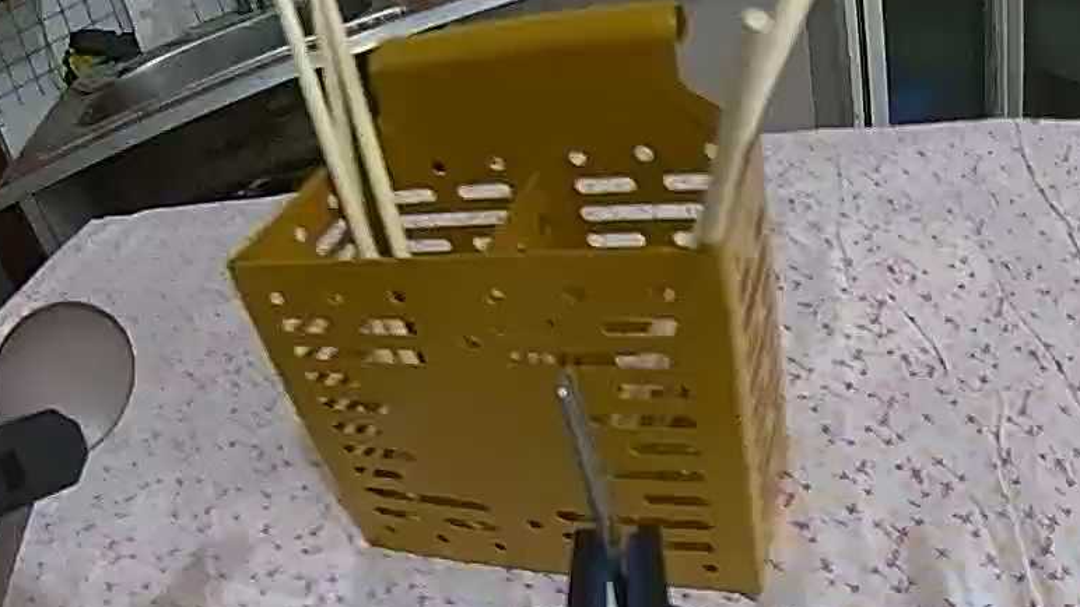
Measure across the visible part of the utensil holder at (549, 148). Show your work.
Real size ≈ 18.3 cm
Opposite edges: (475, 24), (533, 568)
Size in pixels = √((533 − 475)² + (568 − 24)²) = 547 px
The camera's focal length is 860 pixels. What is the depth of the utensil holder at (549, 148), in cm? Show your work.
Distance from the camera = focal length × real size ÷ size in pixels = 860 × 18.3 ÷ 547 = 28.8 cm
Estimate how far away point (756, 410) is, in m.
0.249
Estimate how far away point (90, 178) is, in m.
0.966
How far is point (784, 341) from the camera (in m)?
0.366
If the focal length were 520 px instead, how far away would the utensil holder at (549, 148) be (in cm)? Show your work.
Distance from the camera = focal length × real size ÷ size in pixels = 520 × 18.3 ÷ 547 = 17.4 cm
